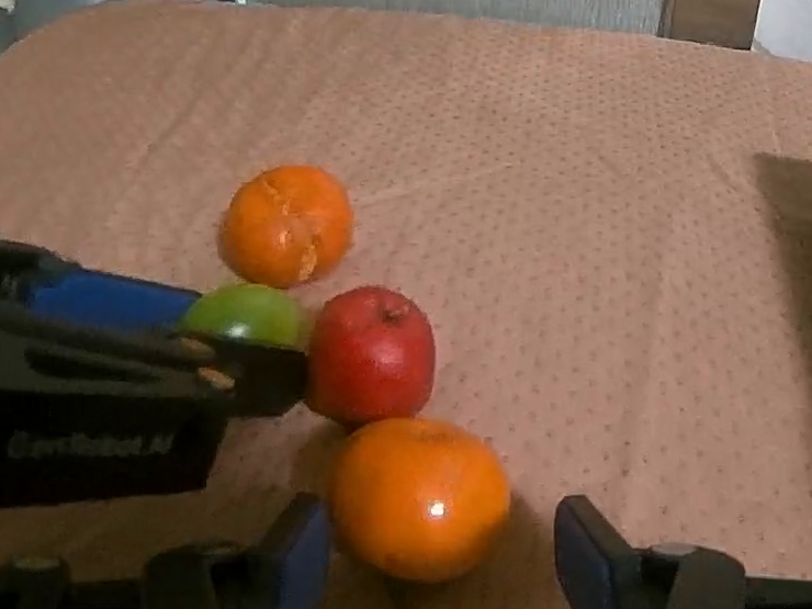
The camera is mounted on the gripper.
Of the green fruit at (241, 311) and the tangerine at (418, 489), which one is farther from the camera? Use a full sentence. Of the tangerine at (418, 489) and the green fruit at (241, 311), the one farther from the camera is the green fruit.
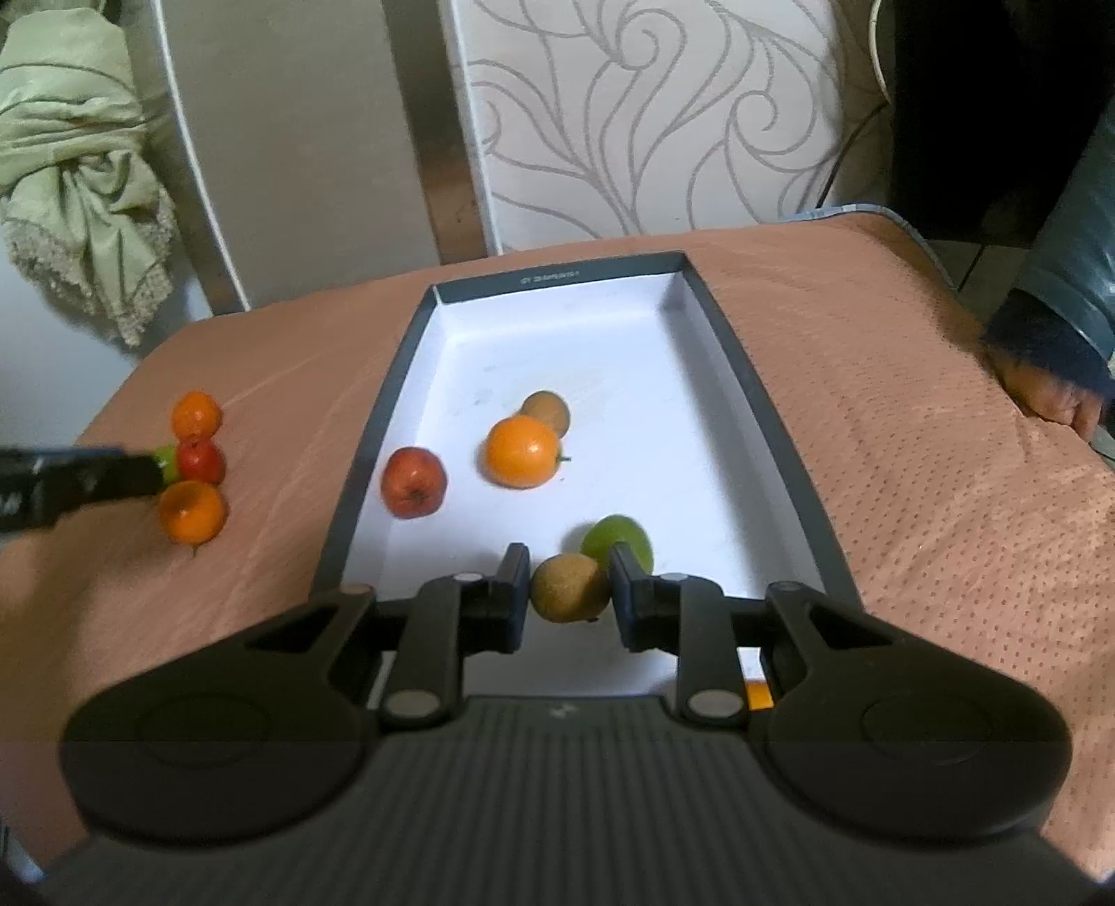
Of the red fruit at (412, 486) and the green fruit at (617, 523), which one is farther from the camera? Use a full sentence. Of the green fruit at (617, 523) and the red fruit at (412, 486), the one farther from the camera is the red fruit.
